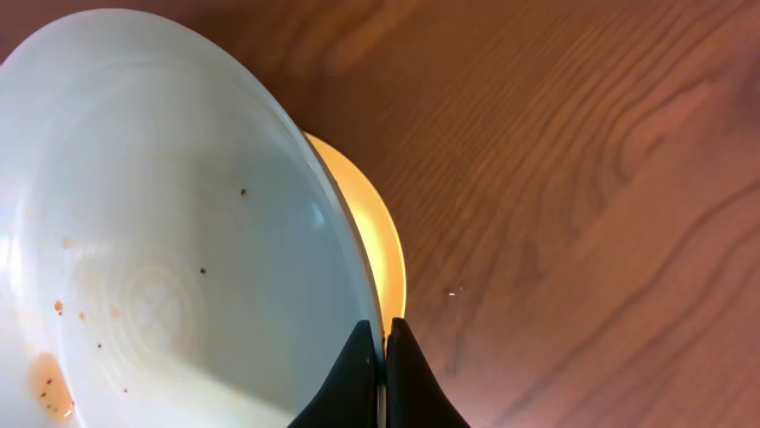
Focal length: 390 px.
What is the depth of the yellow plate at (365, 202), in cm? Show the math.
Actual span ≈ 9.5 cm
Edge pixels: (340, 153), (403, 312)
Span in the image = √((403 - 340)² + (312 - 153)²) = 171 px
Depth = focal length × actual span / span in the image = 390 × 9.5 / 171 = 21.7 cm
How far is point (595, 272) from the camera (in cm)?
23.6
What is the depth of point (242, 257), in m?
0.137
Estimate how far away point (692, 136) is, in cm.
25.6
